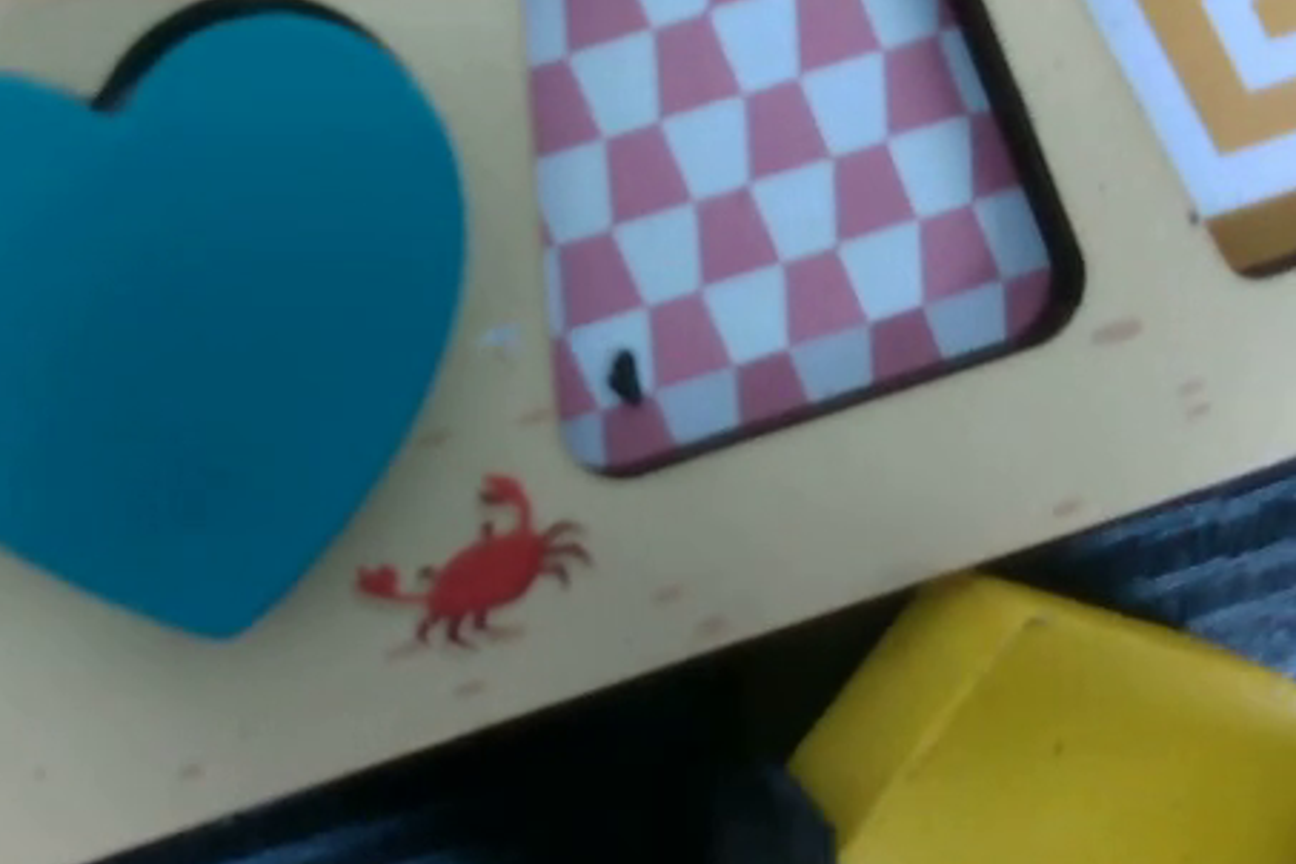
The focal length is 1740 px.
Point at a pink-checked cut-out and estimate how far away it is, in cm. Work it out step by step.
Pixel: (793, 221)
Edge pixels: (546, 203), (973, 63)
Size in pixels = √((973 − 546)² + (203 − 63)²) = 449 px
Physical size ≈ 2.8 cm
Depth = focal length × physical size / size in pixels = 1740 × 2.8 / 449 = 10.9 cm
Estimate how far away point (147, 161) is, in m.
0.09
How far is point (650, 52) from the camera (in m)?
0.10
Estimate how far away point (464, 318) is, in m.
0.10
